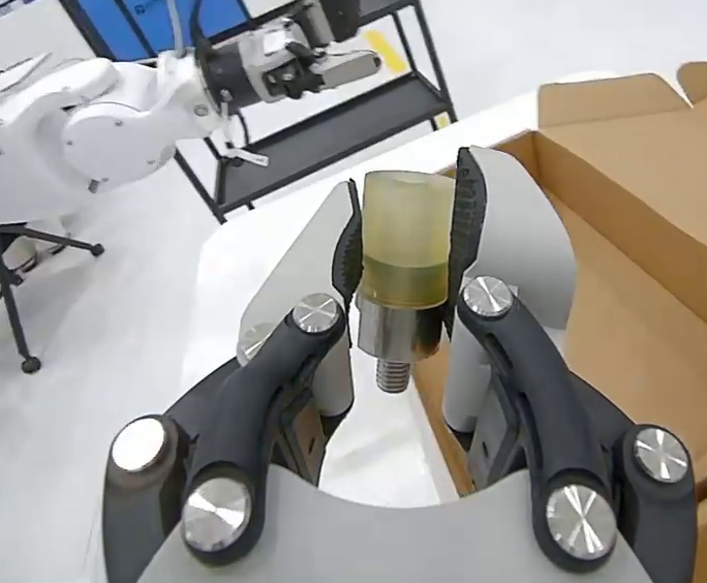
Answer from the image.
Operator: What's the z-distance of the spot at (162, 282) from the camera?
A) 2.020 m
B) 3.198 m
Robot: A) 2.020 m
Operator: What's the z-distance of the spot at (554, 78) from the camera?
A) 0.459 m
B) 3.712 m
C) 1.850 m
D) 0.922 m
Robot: C) 1.850 m
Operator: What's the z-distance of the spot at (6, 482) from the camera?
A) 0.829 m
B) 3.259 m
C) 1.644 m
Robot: C) 1.644 m
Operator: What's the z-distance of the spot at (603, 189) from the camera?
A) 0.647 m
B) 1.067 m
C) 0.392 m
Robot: C) 0.392 m
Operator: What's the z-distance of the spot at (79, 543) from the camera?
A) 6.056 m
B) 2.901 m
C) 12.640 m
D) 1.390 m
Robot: D) 1.390 m
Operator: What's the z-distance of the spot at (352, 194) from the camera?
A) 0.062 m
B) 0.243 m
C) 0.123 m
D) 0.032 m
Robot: C) 0.123 m
